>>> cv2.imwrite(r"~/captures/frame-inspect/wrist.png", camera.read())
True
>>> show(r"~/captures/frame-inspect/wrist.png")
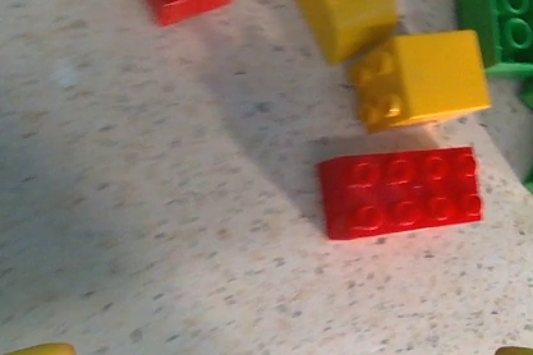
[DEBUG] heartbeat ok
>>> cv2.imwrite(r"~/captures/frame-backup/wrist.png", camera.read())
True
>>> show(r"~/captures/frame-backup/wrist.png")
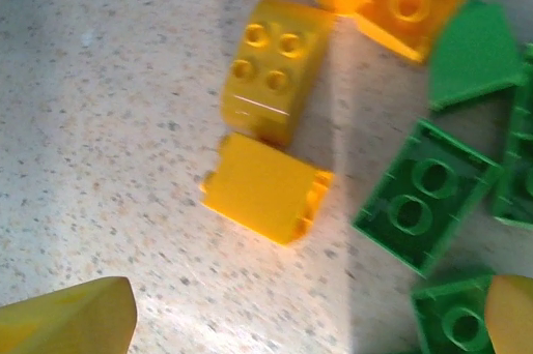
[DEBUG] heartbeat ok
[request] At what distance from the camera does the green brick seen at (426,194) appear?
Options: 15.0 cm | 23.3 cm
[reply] 15.0 cm
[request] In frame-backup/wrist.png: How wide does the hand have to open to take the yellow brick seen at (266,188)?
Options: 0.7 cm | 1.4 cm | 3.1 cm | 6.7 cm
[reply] 3.1 cm
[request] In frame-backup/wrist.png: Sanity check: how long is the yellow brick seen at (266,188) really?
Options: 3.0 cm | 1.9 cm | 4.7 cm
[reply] 4.7 cm
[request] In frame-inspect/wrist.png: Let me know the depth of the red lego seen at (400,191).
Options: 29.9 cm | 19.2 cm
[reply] 19.2 cm
